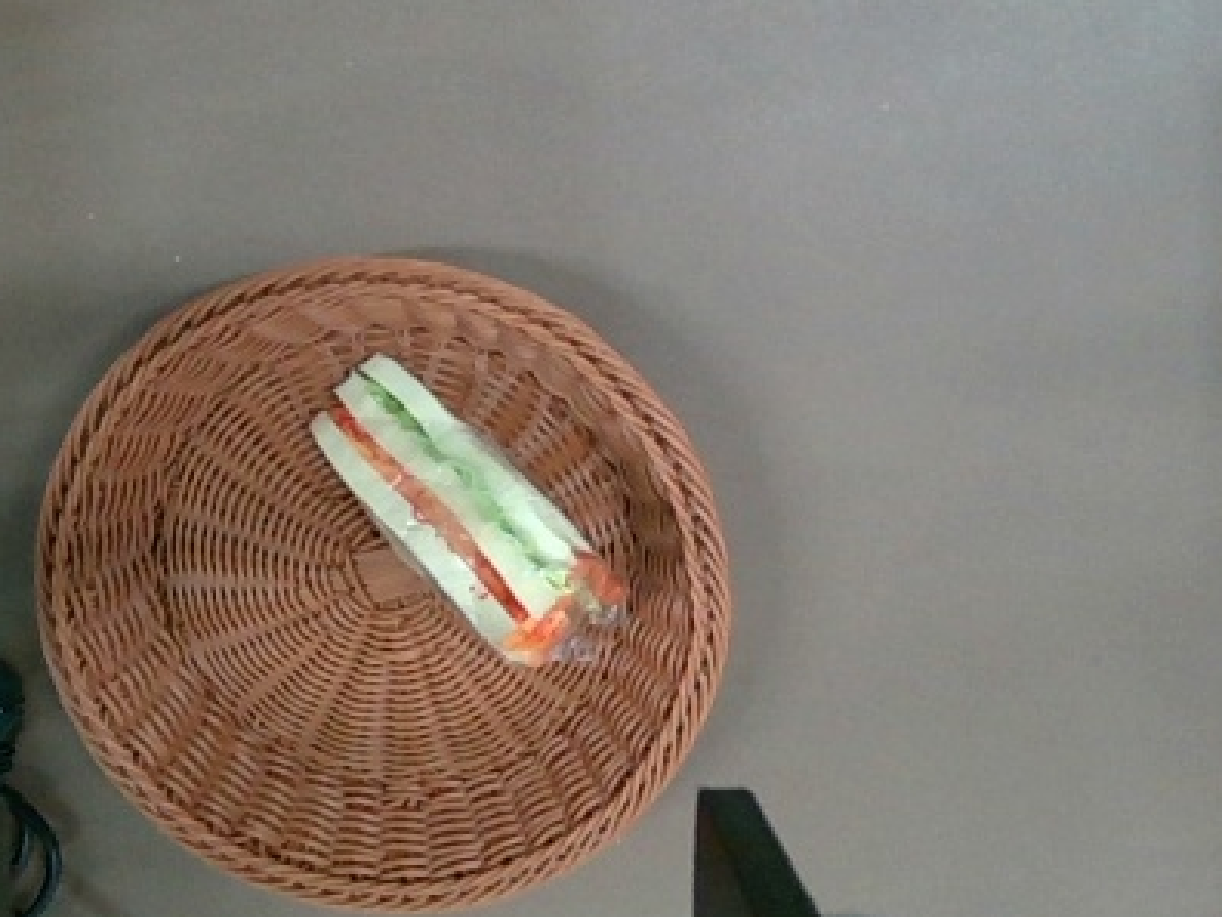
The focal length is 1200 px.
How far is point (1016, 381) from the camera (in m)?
0.529
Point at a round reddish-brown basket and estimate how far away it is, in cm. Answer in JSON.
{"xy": [242, 634], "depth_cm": 55.4}
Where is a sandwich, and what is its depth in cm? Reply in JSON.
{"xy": [461, 510], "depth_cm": 45.1}
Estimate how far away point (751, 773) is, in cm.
56.9
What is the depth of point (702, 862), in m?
0.134
